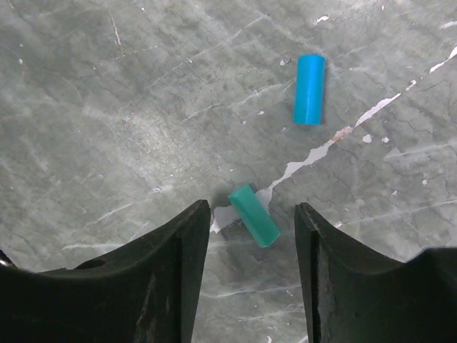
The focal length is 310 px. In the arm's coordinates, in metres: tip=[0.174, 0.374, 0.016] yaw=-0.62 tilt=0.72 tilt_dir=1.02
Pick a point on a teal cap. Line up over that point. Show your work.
Teal cap: pixel (253, 214)
Where the gripper would land: (252, 207)
Offset right in the image ≈ 0.000 m
Offset up in the image ≈ -0.004 m
Image right, in the arm's axes = (cos(yaw), sin(yaw)) = (cos(-0.62), sin(-0.62)) = (0.814, -0.581)
Image up, in the arm's axes = (-sin(yaw), cos(yaw)) = (0.581, 0.814)
Move = offset right * image right + offset up * image up = 0.000 * (0.814, -0.581) + (-0.004) * (0.581, 0.814) = (-0.002, -0.003) m
Goal = tip + move = (0.174, 0.374) + (-0.002, -0.003) = (0.172, 0.371) m
Distance to move = sqrt((-0.002)^2 + (-0.003)^2) = 0.004 m
Lined up to begin with (within 0.02 m)? 0.004 < 0.02, so yes
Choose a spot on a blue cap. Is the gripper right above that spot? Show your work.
Blue cap: pixel (309, 88)
Where the gripper would land: (252, 207)
Offset right in the image ≈ 0.027 m
Offset up in the image ≈ 0.056 m
Image right, in the arm's axes = (cos(yaw), sin(yaw)) = (cos(-0.62), sin(-0.62)) = (0.814, -0.581)
Image up, in the arm's axes = (-sin(yaw), cos(yaw)) = (0.581, 0.814)
Move = offset right * image right + offset up * image up = 0.027 * (0.814, -0.581) + 0.056 * (0.581, 0.814) = (0.055, 0.030) m
Goal = tip + move = (0.174, 0.374) + (0.055, 0.030) = (0.229, 0.404) m
Distance to move = sqrt(0.055^2 + 0.030^2) = 0.063 m
Lined up (within 0.02 m)? 0.063 >= 0.02, so no
